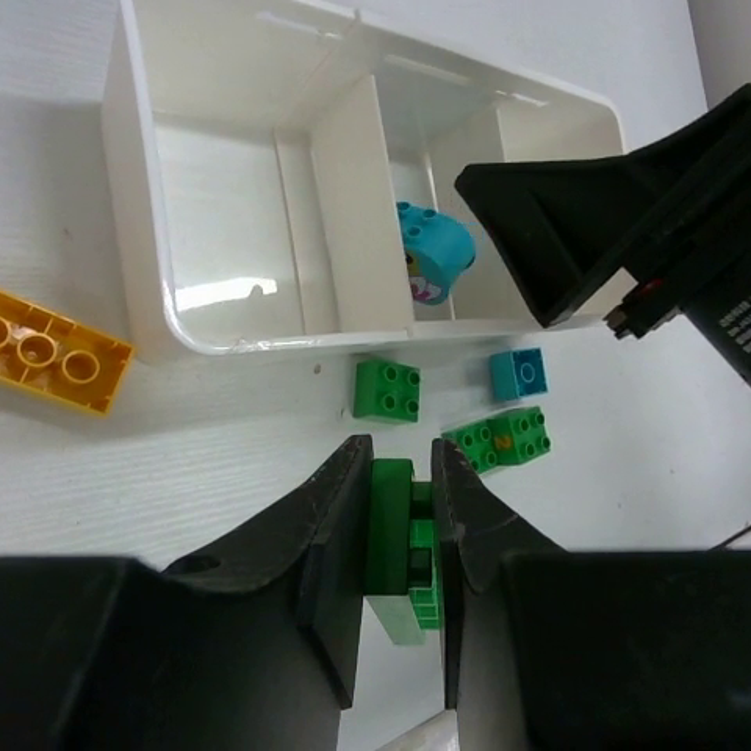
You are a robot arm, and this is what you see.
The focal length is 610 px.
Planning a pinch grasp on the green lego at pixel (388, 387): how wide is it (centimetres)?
3.5 cm

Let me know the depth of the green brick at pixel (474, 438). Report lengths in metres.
0.385 m

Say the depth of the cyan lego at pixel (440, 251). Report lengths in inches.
12.6 in

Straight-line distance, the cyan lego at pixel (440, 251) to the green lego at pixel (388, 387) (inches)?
3.1 in

